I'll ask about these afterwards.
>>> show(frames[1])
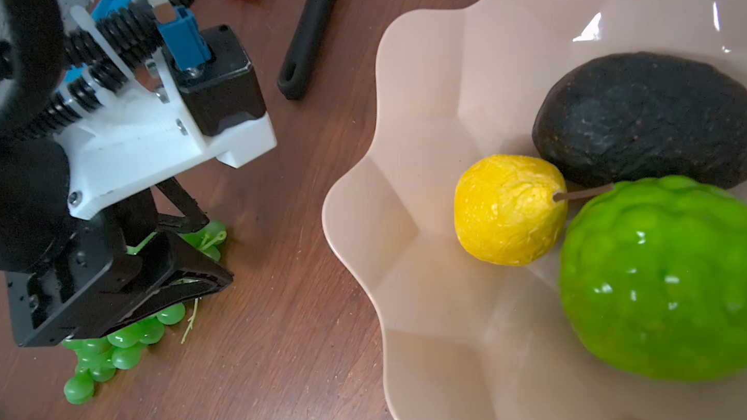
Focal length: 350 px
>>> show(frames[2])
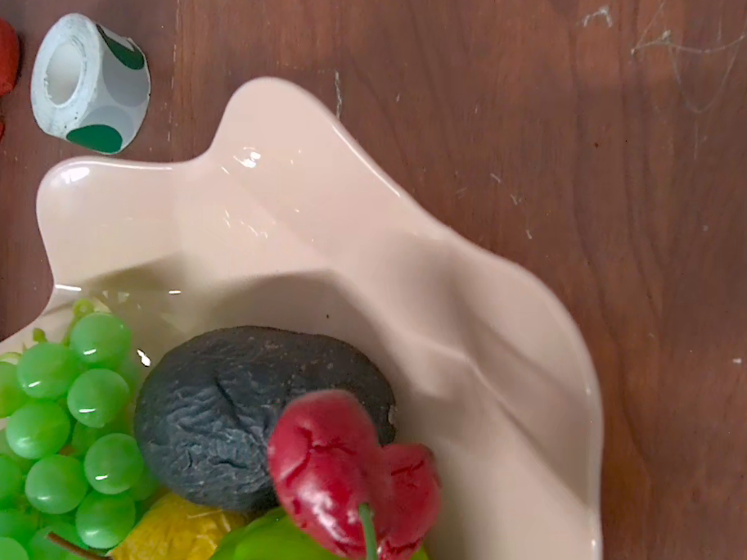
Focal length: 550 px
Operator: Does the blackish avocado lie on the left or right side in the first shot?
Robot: right
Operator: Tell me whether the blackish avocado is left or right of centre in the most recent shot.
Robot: left
